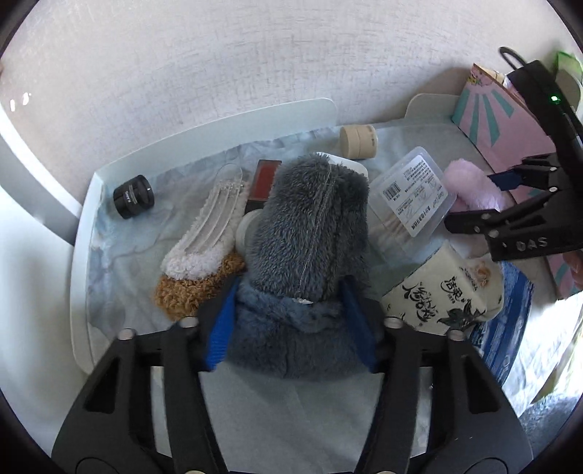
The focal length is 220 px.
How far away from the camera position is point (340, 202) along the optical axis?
0.110 meters

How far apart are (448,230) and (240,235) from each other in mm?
152

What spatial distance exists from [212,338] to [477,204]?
19.6 cm

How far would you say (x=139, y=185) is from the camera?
160 mm

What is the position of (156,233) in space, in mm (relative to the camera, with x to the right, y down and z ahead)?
(-102, 1, 146)

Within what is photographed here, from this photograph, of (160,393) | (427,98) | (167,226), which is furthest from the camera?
(427,98)

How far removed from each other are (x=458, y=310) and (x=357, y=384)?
0.065 m

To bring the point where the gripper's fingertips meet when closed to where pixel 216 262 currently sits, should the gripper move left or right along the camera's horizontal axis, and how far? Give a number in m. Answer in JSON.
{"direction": "left", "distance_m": 0.045}

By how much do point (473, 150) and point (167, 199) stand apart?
1.051 feet

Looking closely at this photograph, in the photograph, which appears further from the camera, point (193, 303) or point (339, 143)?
point (339, 143)

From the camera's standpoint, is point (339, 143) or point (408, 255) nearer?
point (408, 255)

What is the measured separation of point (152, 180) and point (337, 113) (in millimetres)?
191

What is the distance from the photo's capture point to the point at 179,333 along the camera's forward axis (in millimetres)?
67

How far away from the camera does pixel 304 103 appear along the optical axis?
0.562 feet

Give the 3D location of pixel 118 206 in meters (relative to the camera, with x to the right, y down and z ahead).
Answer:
(-0.154, -0.023, 0.154)

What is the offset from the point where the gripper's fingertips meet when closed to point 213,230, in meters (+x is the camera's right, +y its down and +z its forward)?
(-0.051, -0.035, 0.009)

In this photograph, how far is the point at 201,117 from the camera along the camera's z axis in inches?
6.33

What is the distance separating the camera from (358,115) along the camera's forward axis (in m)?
0.203

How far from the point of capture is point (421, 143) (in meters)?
0.183

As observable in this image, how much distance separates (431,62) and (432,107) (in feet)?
0.202

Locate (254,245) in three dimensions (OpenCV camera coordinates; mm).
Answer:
(-20, 7, 114)

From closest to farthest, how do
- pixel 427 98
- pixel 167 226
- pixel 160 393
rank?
pixel 160 393 → pixel 167 226 → pixel 427 98

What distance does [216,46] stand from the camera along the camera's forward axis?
114 mm

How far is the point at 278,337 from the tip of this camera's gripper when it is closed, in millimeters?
35

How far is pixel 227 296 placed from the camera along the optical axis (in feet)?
0.309

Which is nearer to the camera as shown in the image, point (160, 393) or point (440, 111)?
point (160, 393)

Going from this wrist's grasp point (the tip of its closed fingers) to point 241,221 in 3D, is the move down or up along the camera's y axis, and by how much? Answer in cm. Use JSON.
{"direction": "up", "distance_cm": 4.2}
